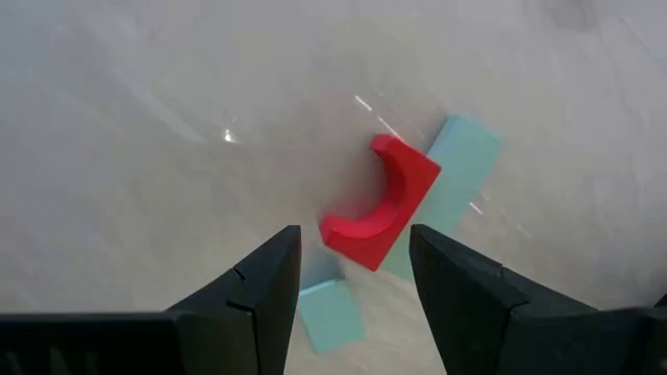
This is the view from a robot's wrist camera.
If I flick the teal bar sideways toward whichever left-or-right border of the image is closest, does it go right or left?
right
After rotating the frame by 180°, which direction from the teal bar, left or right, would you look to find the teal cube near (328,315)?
right
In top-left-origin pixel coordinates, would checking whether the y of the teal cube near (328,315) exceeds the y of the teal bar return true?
yes
